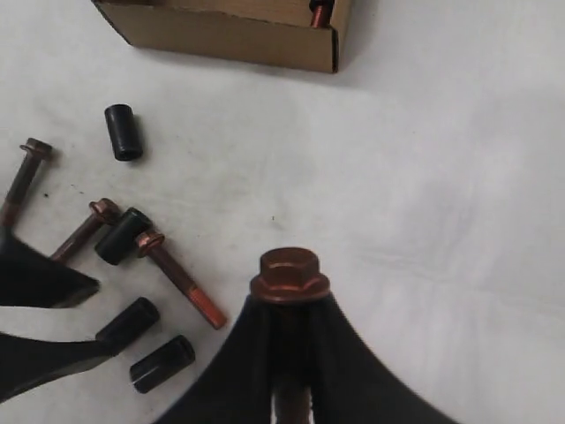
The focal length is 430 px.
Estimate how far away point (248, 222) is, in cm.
27.5
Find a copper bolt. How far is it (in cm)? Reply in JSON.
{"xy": [150, 242], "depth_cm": 26.5}
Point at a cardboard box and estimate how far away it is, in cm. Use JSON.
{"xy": [259, 31], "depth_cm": 25.5}
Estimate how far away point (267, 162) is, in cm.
28.1
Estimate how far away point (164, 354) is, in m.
0.250
